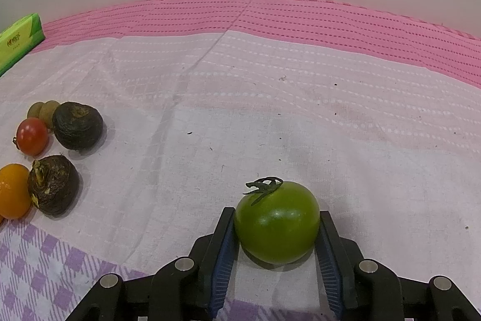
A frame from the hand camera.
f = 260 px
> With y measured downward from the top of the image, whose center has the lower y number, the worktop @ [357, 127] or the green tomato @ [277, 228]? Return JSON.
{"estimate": "the worktop"}
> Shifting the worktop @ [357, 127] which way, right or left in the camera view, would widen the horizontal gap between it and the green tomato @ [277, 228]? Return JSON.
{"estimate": "right"}
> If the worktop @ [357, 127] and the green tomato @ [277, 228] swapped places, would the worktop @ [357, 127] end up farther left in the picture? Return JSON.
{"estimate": "yes"}
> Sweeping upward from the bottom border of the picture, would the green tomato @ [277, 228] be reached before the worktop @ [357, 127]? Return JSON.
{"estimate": "yes"}
